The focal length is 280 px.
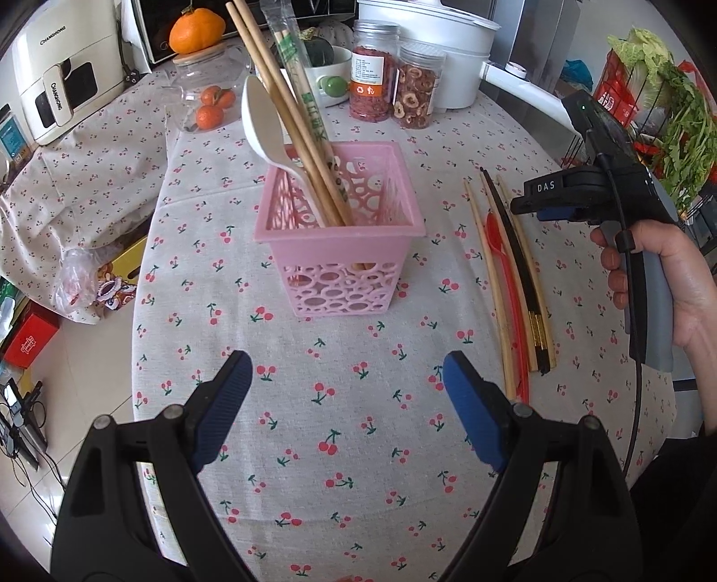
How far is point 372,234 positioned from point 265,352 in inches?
4.76

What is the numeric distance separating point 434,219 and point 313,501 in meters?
0.26

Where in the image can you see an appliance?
(58, 76)

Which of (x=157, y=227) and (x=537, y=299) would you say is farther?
(x=157, y=227)

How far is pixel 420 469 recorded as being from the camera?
147 millimetres

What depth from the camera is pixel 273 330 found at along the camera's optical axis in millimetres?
195

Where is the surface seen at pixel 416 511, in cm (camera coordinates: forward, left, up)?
(13.1, -4.6, -15.4)

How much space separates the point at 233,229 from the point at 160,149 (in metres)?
0.38

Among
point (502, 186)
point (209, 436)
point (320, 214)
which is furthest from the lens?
point (502, 186)

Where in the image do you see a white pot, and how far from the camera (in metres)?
(464, 71), 0.285 metres

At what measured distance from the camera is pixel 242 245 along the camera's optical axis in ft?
0.76

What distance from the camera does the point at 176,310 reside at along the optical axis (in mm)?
199

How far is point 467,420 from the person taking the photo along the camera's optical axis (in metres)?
0.08

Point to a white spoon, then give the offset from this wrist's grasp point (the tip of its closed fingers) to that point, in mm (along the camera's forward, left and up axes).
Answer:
(265, 130), offset (-11, 41, 111)

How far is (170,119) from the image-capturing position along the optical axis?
13.73 inches

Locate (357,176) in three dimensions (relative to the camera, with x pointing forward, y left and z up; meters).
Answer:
(0.170, -0.007, 0.068)

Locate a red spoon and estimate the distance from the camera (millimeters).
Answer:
(504,269), 218 millimeters

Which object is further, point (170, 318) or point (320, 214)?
point (170, 318)

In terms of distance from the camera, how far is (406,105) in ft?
1.00

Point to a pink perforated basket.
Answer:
(343, 251)

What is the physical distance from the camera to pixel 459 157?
30.4cm

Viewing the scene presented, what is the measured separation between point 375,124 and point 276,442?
14.83 inches
